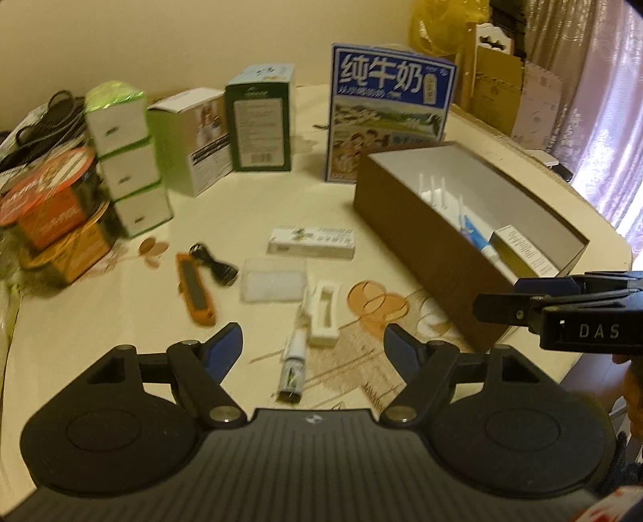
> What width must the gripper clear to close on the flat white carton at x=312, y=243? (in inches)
Around 1.7 inches.
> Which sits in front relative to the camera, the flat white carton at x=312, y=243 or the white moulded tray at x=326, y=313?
The white moulded tray.
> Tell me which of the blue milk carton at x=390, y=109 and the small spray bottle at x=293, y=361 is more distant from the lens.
The blue milk carton.
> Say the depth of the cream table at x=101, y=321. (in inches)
Around 13.6 inches.
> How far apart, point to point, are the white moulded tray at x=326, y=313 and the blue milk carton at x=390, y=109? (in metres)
Around 0.382 metres.
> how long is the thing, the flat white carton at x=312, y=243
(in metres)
Around 0.127 metres.
